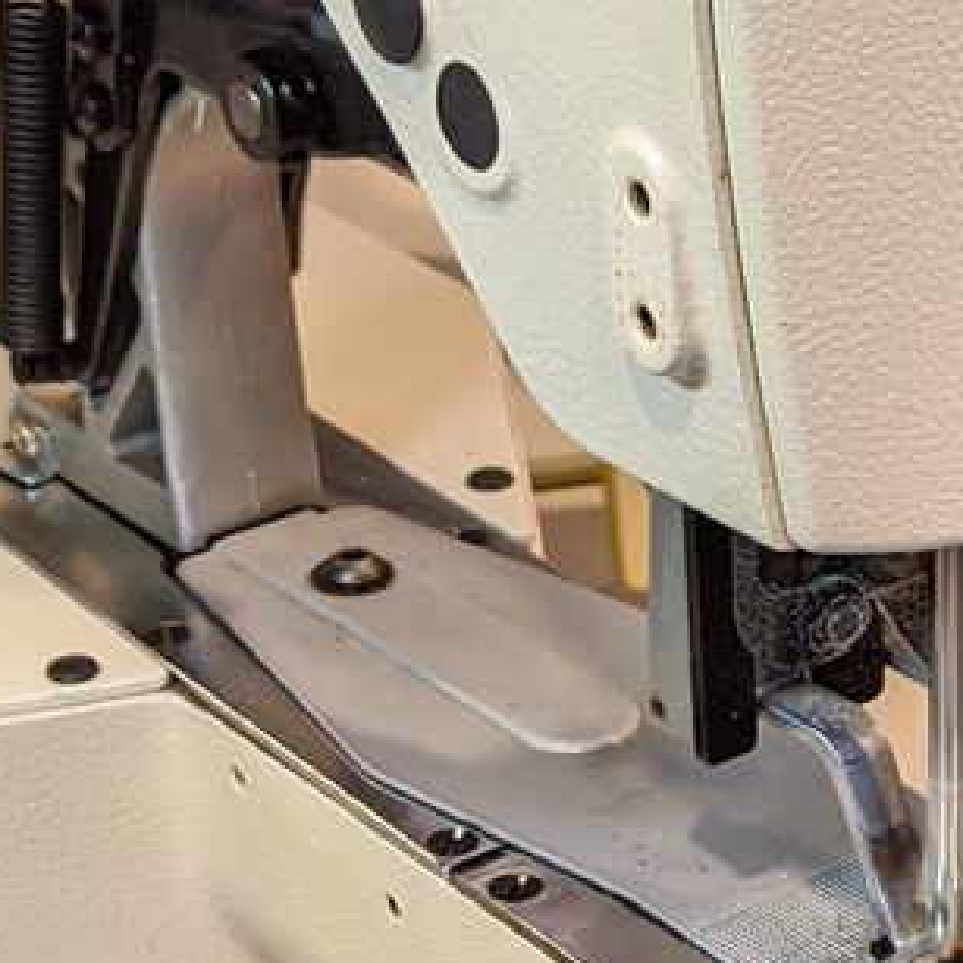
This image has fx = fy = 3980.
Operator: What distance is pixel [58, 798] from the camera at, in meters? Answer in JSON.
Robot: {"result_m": 0.817}
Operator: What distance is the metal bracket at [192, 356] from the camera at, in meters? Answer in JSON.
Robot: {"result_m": 0.864}
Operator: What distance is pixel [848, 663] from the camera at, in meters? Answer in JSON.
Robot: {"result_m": 0.747}
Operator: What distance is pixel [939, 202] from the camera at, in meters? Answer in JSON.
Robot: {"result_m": 0.653}
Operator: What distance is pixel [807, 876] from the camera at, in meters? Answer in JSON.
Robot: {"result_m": 0.766}
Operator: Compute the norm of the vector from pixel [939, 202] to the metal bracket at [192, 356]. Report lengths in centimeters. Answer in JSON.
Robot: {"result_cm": 26.9}
